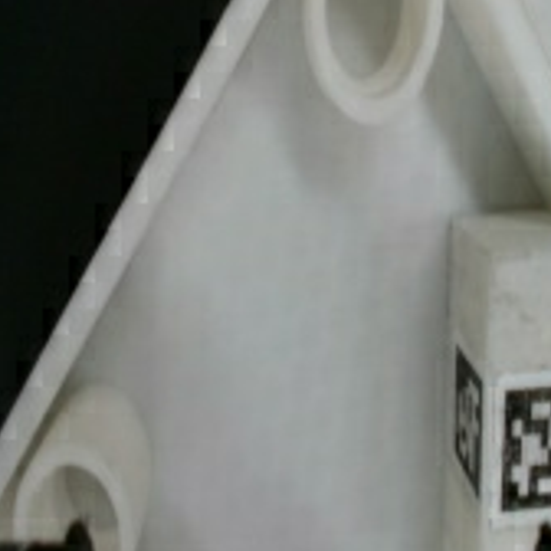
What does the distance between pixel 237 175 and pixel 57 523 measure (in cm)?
8.2

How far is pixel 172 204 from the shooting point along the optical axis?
0.161 m

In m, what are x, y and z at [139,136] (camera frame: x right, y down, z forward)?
(-0.041, -0.024, 0.159)

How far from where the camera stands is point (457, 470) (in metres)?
0.161

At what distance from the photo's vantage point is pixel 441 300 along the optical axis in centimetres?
16.6

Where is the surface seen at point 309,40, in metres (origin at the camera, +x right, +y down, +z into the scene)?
(0.009, -0.035, 0.138)

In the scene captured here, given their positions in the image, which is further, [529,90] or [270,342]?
[270,342]

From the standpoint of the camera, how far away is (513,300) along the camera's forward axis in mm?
133

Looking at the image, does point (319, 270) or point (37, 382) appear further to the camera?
point (319, 270)

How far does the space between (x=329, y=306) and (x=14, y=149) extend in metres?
0.100

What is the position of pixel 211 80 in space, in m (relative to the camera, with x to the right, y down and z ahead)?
(-0.016, -0.028, 0.132)

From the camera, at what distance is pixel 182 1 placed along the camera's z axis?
0.154 metres

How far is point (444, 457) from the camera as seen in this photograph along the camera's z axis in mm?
172

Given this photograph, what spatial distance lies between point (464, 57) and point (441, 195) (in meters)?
0.024

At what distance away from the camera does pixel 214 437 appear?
0.170 metres

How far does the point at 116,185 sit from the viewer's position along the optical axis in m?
0.161

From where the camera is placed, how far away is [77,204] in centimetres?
16.1

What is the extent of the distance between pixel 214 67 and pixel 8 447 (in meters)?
0.078

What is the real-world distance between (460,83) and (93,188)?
0.113m

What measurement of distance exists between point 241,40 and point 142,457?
80 millimetres

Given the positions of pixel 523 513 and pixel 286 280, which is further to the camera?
pixel 286 280
